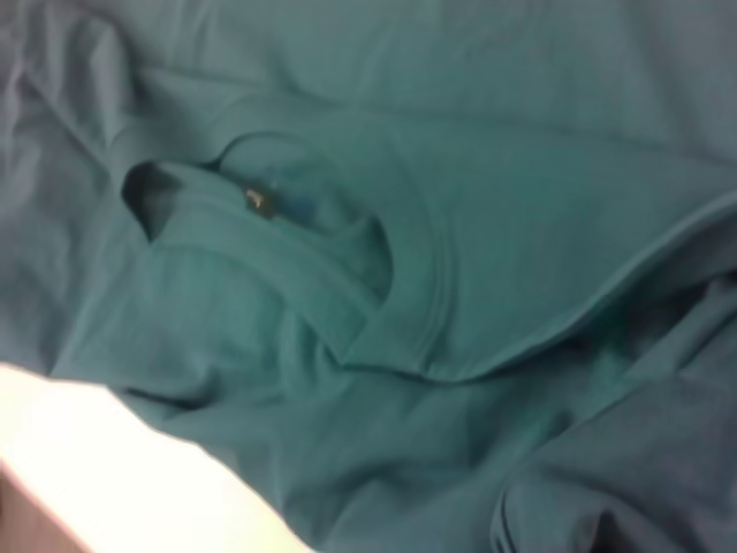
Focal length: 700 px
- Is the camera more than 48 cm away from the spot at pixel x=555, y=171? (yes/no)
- No
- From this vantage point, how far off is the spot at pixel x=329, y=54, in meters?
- Roughly 0.344 m
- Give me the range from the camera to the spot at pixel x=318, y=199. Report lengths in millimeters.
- Roughly 332 mm
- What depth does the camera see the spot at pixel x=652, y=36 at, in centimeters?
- Roughly 26.7 cm
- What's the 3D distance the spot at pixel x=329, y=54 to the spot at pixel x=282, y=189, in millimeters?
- Roughly 70 mm
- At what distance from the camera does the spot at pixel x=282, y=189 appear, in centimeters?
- Roughly 34.3 cm
